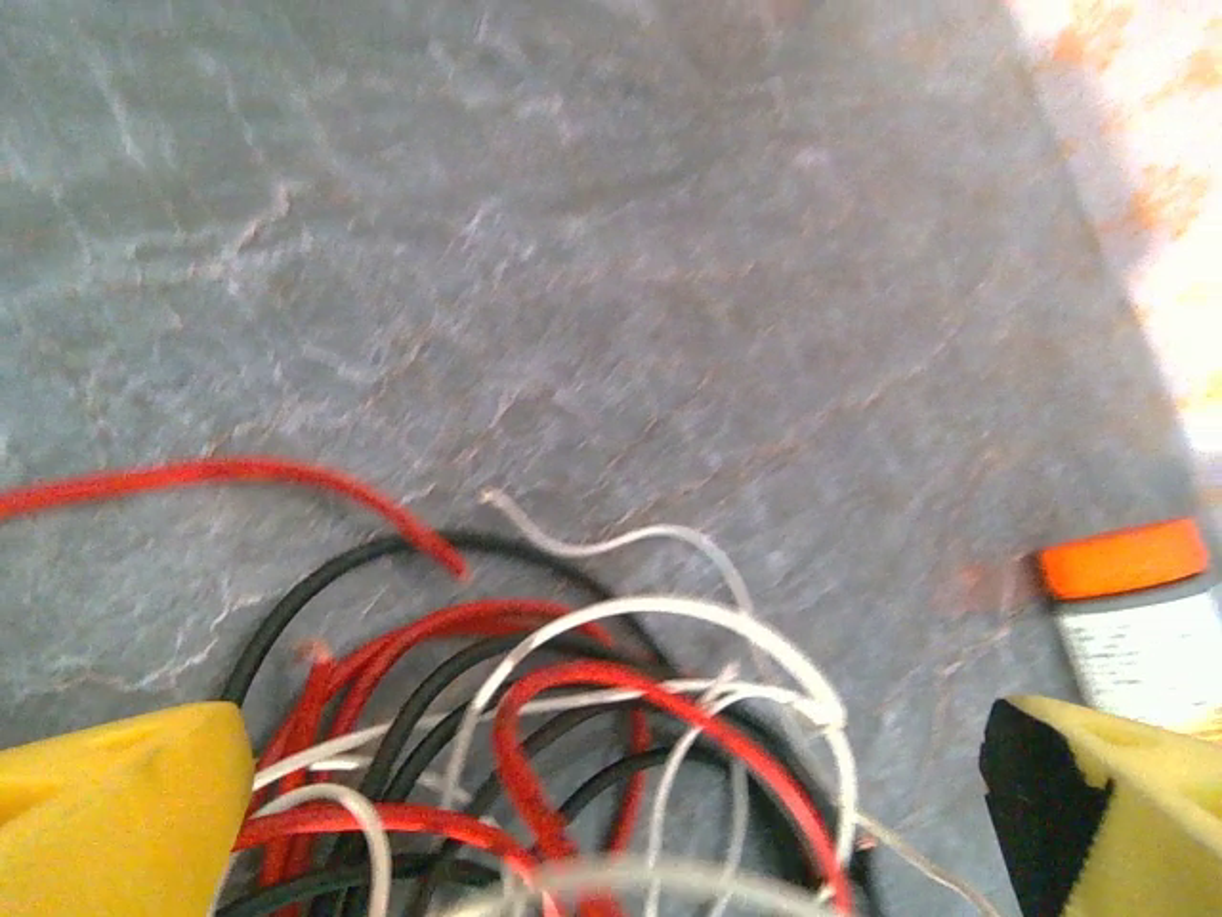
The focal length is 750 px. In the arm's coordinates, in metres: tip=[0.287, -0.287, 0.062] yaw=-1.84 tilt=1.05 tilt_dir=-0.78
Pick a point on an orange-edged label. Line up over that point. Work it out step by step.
Orange-edged label: at (1165, 553)
Where the gripper would land: (463, 749)
Gap right in the image ≈ 0.253 m
Gap up in the image ≈ 0.067 m
Image right, in the arm's axes = (cos(yaw), sin(yaw)) = (cos(-1.84), sin(-1.84)) = (-0.266, -0.964)
Image up, in the arm's axes = (-sin(yaw), cos(yaw)) = (0.964, -0.266)
Move = gap right × image right + gap up × image up = 0.253 × (-0.266, -0.964) + 0.067 × (0.964, -0.266) = (-0.003, -0.262) m
New position = tip + move = (0.287, -0.287) + (-0.003, -0.262) = (0.284, -0.549) m
Length of the move = √((-0.003)² + (-0.262)²) = 0.262 m
Lined up to begin with (within 0.02 m)? 0.262 ≥ 0.02, so no
